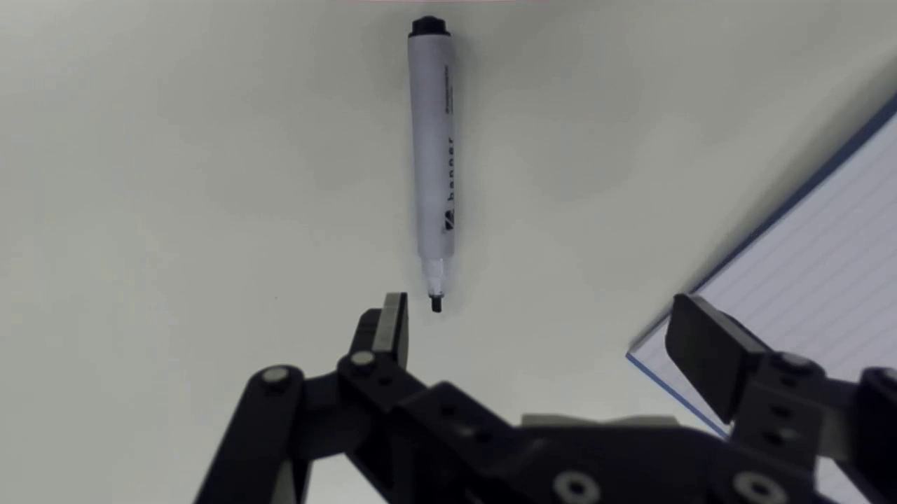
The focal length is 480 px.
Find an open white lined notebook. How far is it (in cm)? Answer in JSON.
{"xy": [834, 259], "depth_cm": 19.5}
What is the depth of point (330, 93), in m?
0.207
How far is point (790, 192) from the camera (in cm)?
19.3
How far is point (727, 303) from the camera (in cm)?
20.4
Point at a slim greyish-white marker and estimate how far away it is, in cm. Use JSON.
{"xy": [432, 145], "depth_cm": 19.2}
